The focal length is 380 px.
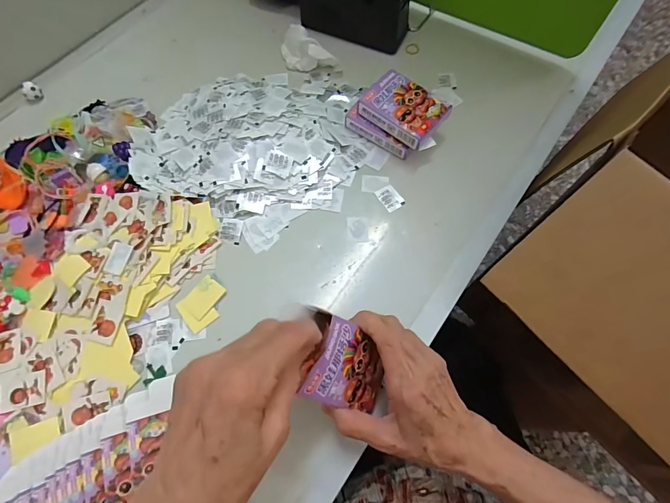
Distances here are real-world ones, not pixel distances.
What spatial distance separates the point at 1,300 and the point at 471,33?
2.269 ft

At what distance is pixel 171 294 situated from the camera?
396mm

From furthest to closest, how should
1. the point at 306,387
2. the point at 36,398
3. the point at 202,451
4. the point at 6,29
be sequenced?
the point at 6,29
the point at 36,398
the point at 306,387
the point at 202,451

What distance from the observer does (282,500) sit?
0.321 m

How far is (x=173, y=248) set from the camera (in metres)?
0.402

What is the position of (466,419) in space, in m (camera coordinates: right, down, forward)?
(0.105, 0.134, 0.300)

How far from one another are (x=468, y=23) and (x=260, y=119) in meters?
0.361

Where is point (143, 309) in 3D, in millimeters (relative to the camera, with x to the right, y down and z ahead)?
(-194, 59, 384)

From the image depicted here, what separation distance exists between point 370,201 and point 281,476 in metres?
0.293

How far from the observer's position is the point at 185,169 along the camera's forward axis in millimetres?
434

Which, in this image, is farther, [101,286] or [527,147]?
[527,147]

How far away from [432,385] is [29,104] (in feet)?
2.016

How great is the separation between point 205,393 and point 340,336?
0.124m

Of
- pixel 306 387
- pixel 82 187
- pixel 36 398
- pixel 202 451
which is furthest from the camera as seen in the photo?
pixel 82 187

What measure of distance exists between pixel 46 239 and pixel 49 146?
12.7 cm

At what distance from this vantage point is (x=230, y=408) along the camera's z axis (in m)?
0.181

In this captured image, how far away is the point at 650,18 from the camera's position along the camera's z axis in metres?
1.478

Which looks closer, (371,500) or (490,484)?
(490,484)

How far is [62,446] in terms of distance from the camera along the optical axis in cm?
30.7

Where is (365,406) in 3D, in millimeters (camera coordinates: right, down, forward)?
(26, 132, 322)

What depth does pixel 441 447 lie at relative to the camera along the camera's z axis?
11.21 inches

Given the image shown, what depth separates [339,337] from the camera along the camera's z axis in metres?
0.291

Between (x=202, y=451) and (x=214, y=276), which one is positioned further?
(x=214, y=276)
